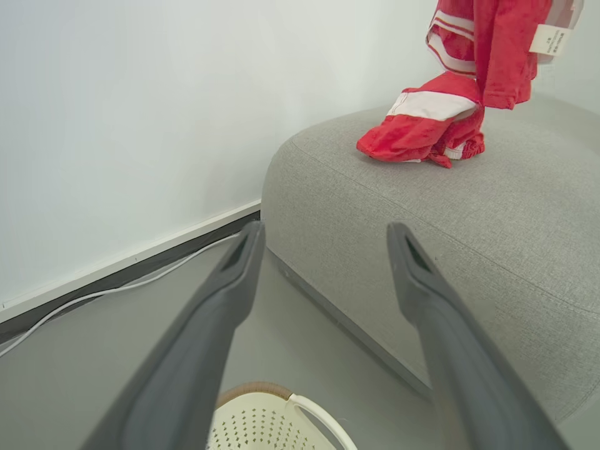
Looking at pixel column 309, row 130 and pixel column 517, row 331, what sits nearer the lens is pixel column 517, row 331.
The real-world distance between pixel column 74, row 56 and the striped garment at column 427, row 125 is approximately 16.4 in.
Comparing the striped garment at column 427, row 125 with pixel column 375, row 327, the object at greater depth is pixel column 375, row 327.
The distance from pixel column 159, row 179 to pixel column 517, row 331 is 21.0 in.
Comparing how far pixel column 159, row 179 and pixel column 21, row 194 are from the camera, the farther is pixel column 159, row 179.
Measured from the camera, pixel column 74, row 56 is 13.7 in away.
